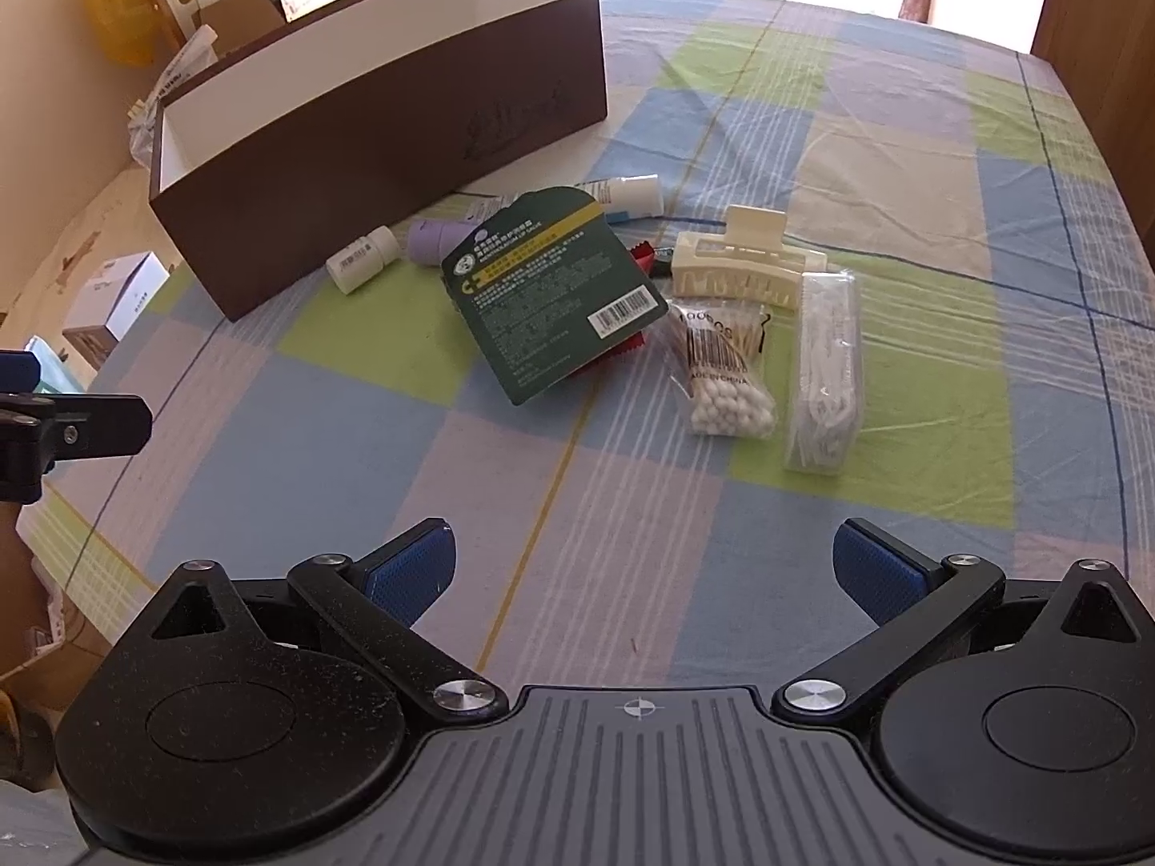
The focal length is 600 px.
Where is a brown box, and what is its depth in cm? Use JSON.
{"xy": [389, 98], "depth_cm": 33.5}
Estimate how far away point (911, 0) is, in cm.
116.1
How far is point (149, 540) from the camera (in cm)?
26.2
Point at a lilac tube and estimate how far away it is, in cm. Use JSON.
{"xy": [433, 238], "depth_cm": 35.2}
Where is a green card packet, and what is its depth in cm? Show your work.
Position in the image: (544, 286)
Edges: (471, 331), (617, 239)
Size in the image = √((617 − 471)² + (331 − 239)²) = 173 px
Actual size ≈ 8.9 cm
Depth = focal length × actual size / size in the image = 600 × 8.9 / 173 = 30.9 cm
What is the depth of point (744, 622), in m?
0.236
